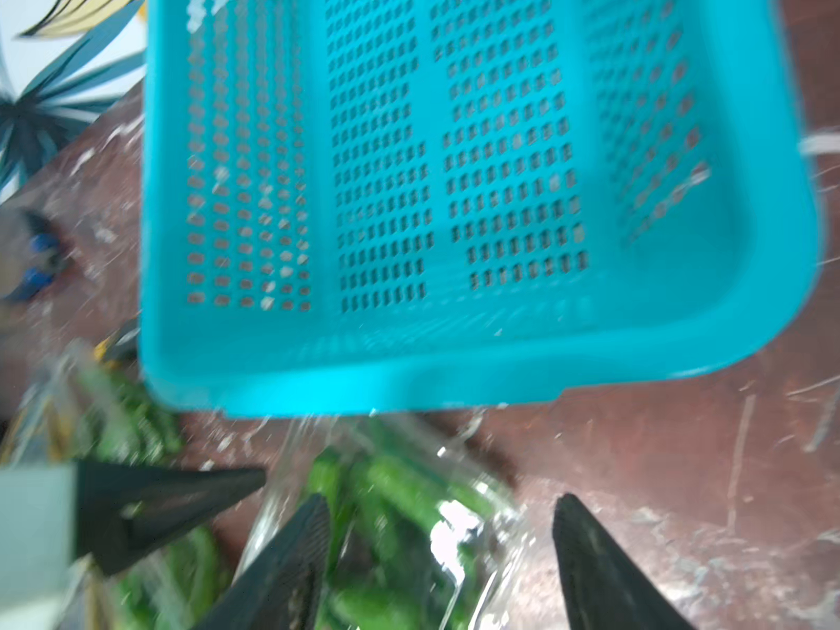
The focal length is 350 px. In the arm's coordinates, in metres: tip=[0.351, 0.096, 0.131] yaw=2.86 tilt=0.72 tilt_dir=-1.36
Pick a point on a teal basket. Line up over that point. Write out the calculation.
Teal basket: pixel (473, 202)
Where the gripper would land: (521, 436)
Gap right in the image ≈ -0.024 m
Gap up in the image ≈ 0.135 m
Image right, in the arm's axes = (cos(yaw), sin(yaw)) = (cos(2.86), sin(2.86)) = (-0.961, 0.278)
Image up, in the arm's axes = (-sin(yaw), cos(yaw)) = (-0.278, -0.961)
Move = gap right * image right + gap up * image up = -0.024 * (-0.961, 0.278) + 0.135 * (-0.278, -0.961) = (-0.014, -0.136) m
Target = tip + move = (0.351, 0.096) + (-0.014, -0.136) = (0.337, -0.040) m
Length of the move = sqrt((-0.014)^2 + (-0.136)^2) = 0.137 m
Lined up before the move (within 0.02 m)? 0.137 >= 0.02, so no
